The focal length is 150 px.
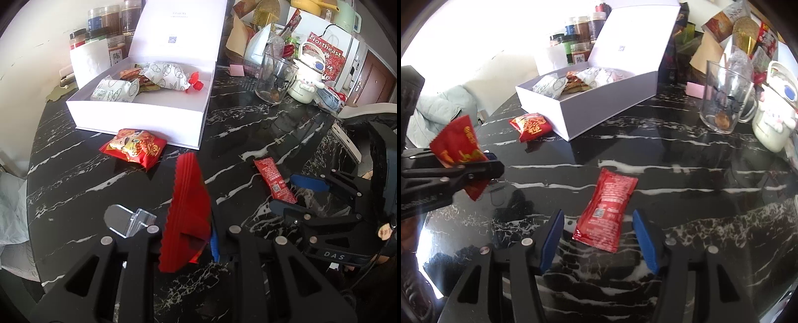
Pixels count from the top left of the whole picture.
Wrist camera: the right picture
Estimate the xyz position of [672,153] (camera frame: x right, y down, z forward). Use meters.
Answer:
(0.092, -0.023, 0.172)

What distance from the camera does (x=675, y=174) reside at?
152 millimetres

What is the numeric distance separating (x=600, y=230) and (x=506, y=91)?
0.835 metres

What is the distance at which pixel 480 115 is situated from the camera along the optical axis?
0.713 meters

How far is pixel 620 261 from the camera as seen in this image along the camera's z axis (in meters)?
0.104

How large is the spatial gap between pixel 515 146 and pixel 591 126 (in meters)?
0.126

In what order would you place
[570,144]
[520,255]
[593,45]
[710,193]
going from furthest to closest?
[593,45] > [570,144] > [710,193] > [520,255]

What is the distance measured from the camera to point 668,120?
0.219m

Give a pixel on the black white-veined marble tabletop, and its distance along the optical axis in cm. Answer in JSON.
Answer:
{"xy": [686, 174], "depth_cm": 15.0}

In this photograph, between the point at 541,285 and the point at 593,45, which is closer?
the point at 541,285

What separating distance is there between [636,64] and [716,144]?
23.7 centimetres

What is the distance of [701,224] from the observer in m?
0.113

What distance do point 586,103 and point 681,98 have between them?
23.4 cm

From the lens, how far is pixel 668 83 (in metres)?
0.342

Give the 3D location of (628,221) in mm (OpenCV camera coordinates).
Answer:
(27, 43, 126)

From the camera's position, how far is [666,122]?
0.216 m

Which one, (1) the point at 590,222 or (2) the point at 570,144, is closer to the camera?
(1) the point at 590,222

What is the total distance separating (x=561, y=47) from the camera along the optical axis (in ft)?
0.971
